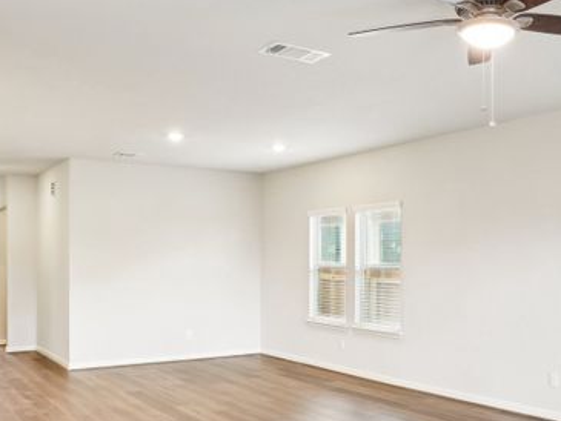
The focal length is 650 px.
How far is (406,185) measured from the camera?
23.7ft

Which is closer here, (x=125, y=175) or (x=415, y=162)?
(x=415, y=162)

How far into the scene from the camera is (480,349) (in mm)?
6064

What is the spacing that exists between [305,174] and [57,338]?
4018 mm

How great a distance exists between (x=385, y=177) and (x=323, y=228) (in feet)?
4.79

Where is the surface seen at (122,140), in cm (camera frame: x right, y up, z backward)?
(-166, 72, -755)

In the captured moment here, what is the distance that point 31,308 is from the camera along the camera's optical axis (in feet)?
34.5

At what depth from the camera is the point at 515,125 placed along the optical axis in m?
5.92

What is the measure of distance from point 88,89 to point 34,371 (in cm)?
455

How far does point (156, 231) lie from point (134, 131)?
2493mm

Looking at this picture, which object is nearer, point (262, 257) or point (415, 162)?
point (415, 162)

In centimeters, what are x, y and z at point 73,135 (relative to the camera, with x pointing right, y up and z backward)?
(-211, 74, -734)

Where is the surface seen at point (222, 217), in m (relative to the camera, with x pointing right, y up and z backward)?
(-0.79, -0.13, -9.68)

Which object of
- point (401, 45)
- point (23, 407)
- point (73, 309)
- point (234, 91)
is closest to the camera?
point (401, 45)

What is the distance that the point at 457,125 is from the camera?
630 cm

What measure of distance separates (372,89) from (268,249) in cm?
493

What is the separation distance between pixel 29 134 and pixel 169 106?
7.03ft

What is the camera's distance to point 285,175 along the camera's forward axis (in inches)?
371

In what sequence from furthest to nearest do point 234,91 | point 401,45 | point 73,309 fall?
point 73,309 > point 234,91 > point 401,45

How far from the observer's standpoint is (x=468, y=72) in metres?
4.57

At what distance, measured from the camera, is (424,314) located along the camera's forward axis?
6.79 m

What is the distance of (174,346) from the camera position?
9.19 meters
